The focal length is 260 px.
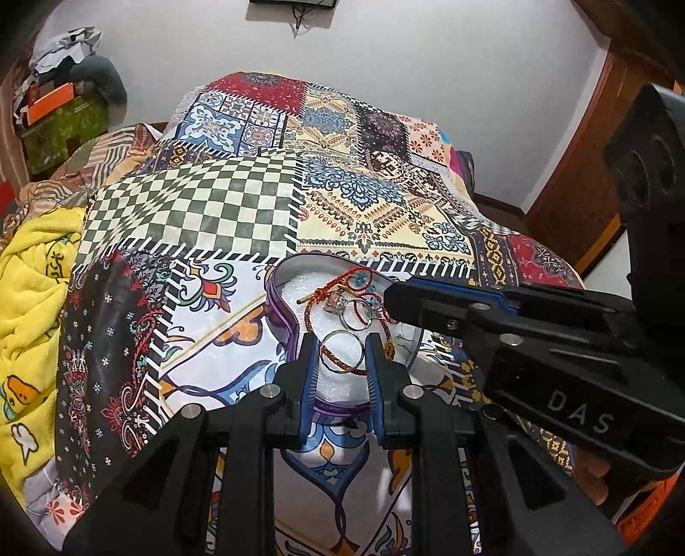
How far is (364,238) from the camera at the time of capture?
0.716 feet

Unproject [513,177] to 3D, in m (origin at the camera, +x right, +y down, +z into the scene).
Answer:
(1.324, -0.767, 1.643)

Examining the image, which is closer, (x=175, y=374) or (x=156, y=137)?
(x=175, y=374)

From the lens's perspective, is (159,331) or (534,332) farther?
(159,331)

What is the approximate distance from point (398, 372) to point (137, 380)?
0.487 ft

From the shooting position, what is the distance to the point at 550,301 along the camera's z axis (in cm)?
9.8

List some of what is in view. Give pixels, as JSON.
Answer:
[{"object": "red braided cord bracelet", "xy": [338, 288]}]

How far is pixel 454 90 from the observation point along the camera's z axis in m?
1.136

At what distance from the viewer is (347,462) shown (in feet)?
0.373

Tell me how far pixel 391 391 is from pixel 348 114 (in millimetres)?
665

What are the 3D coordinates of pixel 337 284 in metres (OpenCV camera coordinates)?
(-0.004, 0.006, 0.170)

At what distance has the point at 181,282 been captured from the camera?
0.158m

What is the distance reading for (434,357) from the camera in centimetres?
18.1

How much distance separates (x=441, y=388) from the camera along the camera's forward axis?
16.3 centimetres

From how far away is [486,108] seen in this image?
1.218m

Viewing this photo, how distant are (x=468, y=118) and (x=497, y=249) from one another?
4.941 ft

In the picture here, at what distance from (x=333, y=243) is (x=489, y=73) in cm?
166.2

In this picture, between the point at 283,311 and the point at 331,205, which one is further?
the point at 331,205
